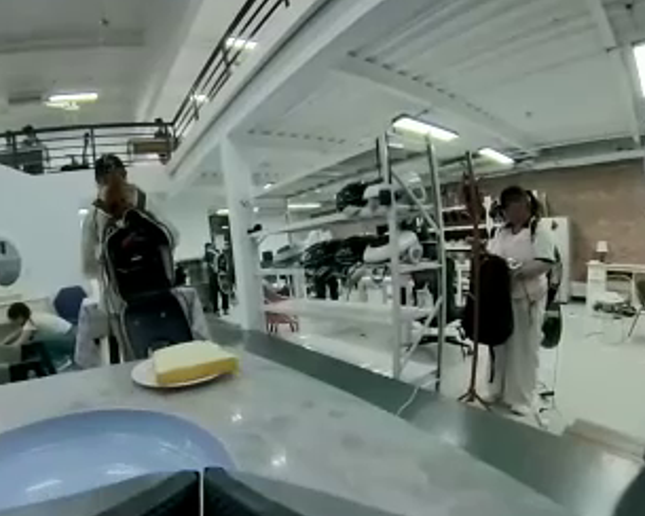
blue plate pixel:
(64, 455)
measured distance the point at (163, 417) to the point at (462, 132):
17 feet
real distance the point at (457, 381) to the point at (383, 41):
9 feet
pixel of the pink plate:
not in frame
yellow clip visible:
NO
